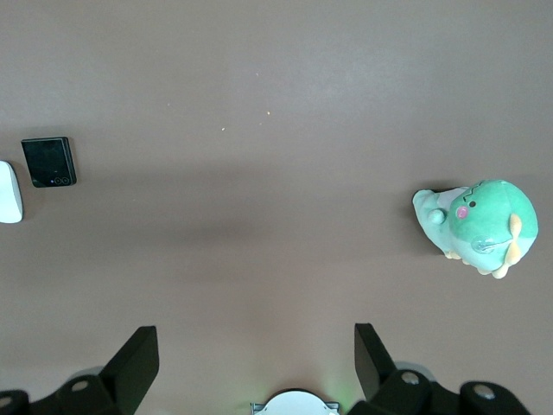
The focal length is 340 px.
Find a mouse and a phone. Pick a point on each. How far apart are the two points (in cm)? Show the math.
Mouse: pixel (9, 191), depth ≈ 58.2 cm
Phone: pixel (48, 162), depth ≈ 57.0 cm
Offset across the image ≈ 9.3 cm
Depth offset = 58.2 − 57.0 = 1.2 cm
Total distance = √(offset across the image² + depth offset²) = √(9.3² + 1.2²) = 9.4 cm
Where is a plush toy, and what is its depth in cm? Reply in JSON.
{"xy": [478, 224], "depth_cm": 43.8}
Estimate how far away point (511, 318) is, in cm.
65.3
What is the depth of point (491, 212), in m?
0.429
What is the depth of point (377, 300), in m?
0.648
